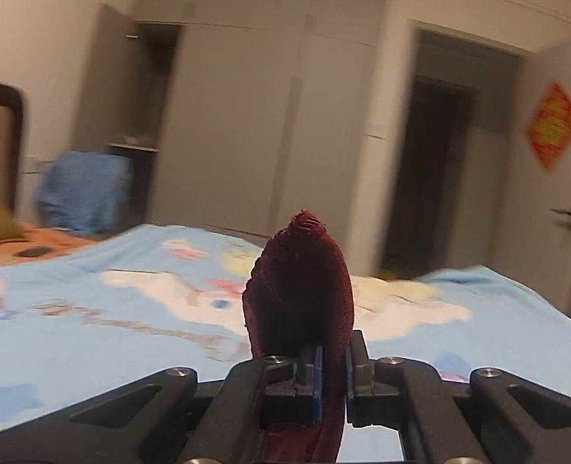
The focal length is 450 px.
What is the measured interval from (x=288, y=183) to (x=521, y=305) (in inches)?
71.88

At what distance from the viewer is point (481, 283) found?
56.97 inches

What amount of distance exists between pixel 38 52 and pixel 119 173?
0.854 meters

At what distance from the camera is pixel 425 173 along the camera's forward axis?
4234mm

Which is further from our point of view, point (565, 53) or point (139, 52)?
point (139, 52)

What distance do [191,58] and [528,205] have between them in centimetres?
234.0

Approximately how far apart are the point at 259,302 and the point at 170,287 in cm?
106.2

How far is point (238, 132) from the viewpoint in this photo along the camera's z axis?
2.799 metres

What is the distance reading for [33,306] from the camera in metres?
0.787

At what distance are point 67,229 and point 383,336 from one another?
6.438 ft

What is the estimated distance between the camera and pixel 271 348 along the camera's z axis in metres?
0.131

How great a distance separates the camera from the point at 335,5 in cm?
266.7

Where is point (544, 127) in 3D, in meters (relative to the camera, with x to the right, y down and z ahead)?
(1.516, -0.628, 2.289)

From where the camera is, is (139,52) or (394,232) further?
(394,232)

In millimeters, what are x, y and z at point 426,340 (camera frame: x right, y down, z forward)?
(326, 256, 993)

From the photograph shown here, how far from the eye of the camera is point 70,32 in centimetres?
225.4

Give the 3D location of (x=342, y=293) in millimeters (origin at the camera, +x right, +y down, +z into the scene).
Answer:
(16, 17, 124)

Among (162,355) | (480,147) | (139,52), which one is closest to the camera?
(162,355)

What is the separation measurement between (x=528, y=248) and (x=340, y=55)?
167.0cm

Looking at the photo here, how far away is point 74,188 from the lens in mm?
2380

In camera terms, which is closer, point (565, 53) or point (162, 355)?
point (162, 355)

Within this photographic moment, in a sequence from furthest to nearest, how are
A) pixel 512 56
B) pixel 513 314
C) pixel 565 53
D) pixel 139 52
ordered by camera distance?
pixel 139 52 → pixel 512 56 → pixel 565 53 → pixel 513 314

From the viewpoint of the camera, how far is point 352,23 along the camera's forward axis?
266.8 cm
